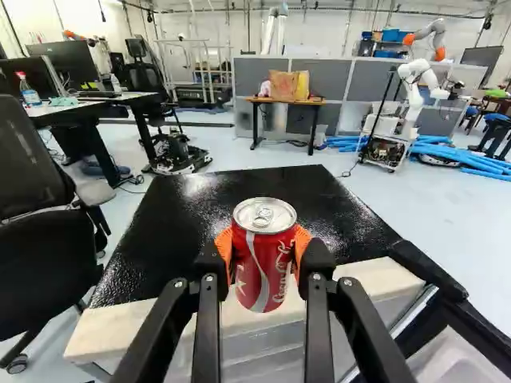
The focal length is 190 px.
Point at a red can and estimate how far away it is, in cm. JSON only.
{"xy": [263, 219], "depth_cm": 15.4}
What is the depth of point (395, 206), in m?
1.815
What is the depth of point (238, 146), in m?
3.038
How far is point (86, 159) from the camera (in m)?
2.357
